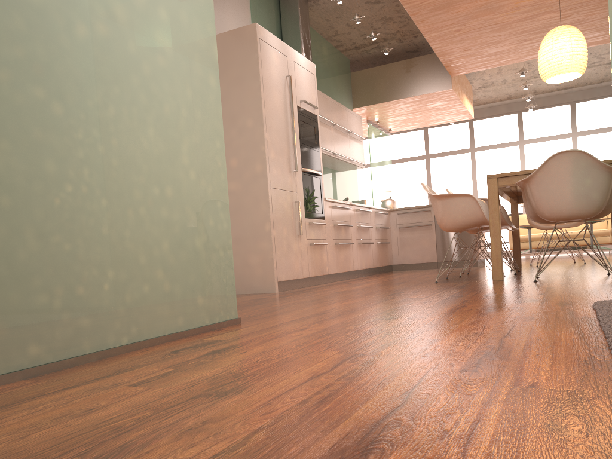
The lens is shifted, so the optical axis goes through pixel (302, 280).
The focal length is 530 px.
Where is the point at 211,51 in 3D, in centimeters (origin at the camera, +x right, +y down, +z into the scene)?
(-40, -102, 235)

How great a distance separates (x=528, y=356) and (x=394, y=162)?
1192 centimetres

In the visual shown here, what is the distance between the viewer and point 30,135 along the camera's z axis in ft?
5.00

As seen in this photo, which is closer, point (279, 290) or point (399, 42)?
point (279, 290)

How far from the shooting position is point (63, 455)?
2.71ft

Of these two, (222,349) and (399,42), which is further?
(399,42)

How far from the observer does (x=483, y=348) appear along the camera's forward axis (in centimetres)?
144

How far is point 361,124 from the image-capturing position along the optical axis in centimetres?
765

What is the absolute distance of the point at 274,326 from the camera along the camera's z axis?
2.26m

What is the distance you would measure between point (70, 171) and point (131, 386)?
30.0 inches

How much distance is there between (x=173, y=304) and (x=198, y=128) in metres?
0.77

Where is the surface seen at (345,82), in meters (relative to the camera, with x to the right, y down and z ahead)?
(0.67, -3.09, 8.22)

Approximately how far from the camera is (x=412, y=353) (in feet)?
4.72

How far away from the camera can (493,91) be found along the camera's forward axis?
10746mm

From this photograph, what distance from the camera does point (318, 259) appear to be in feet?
17.5

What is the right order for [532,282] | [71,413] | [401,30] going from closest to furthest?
[71,413] < [532,282] < [401,30]

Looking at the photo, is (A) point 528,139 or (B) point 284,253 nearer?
(B) point 284,253

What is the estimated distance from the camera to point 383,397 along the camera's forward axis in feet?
3.35

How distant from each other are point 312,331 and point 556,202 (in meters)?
2.42

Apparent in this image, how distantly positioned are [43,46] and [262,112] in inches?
118

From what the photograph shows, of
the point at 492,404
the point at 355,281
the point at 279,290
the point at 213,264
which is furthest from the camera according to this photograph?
the point at 355,281

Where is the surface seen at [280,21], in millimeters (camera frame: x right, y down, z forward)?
(-258, -3118, 6353)

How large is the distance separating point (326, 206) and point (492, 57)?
3551mm
